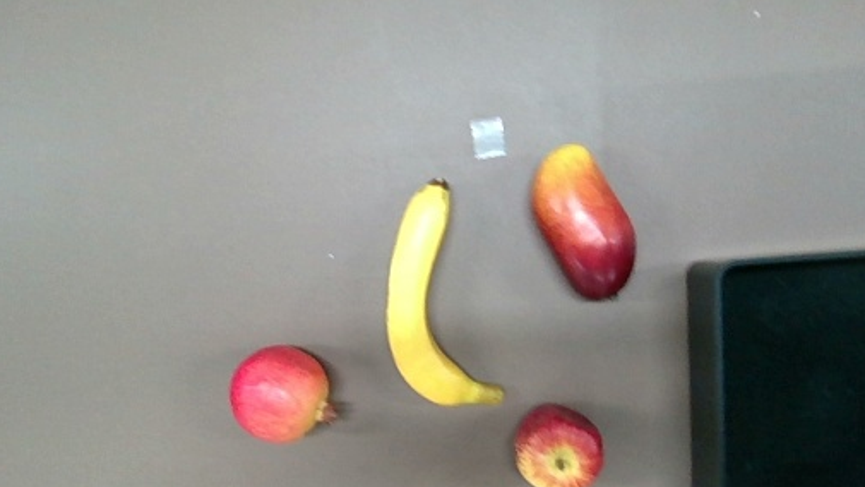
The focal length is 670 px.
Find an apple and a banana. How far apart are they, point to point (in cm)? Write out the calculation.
Apple: pixel (557, 444), depth ≈ 51.2 cm
Banana: pixel (429, 369), depth ≈ 53.5 cm
Gap in the image plane ≈ 11.5 cm
Depth gap = 53.5 − 51.2 = 2.3 cm
Distance = √(gap in the image plane² + depth gap²) = √(11.5² + 2.3²) = 11.7 cm
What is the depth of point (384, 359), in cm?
57.0
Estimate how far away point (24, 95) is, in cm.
54.9
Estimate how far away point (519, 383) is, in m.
0.567
